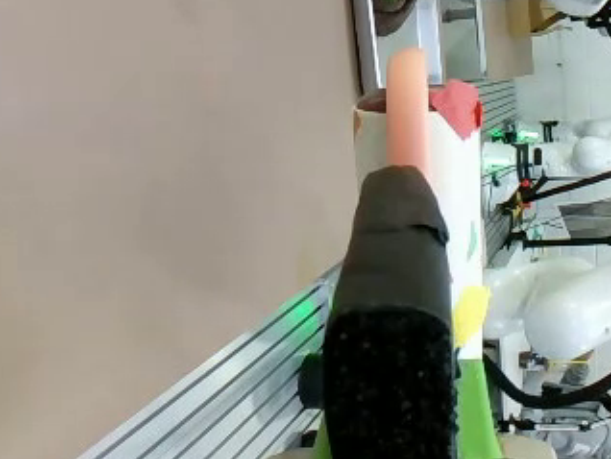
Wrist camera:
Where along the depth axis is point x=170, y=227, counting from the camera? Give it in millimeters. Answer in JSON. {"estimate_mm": 473}
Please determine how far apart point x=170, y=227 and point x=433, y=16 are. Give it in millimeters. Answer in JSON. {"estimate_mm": 753}
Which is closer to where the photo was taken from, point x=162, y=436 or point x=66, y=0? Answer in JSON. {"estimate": "point x=66, y=0"}
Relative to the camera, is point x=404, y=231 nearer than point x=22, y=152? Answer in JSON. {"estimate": true}
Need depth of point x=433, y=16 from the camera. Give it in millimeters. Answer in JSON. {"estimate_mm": 1074}
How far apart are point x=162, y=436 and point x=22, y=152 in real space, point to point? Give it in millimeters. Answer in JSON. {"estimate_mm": 346}
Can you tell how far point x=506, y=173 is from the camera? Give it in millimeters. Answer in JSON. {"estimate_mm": 2329}
